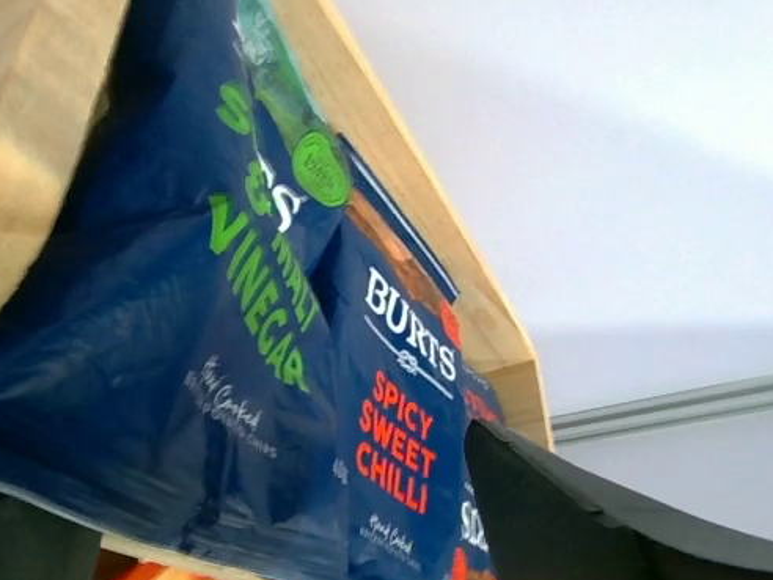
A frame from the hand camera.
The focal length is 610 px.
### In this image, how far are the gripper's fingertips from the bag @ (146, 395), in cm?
approximately 4.2 centimetres

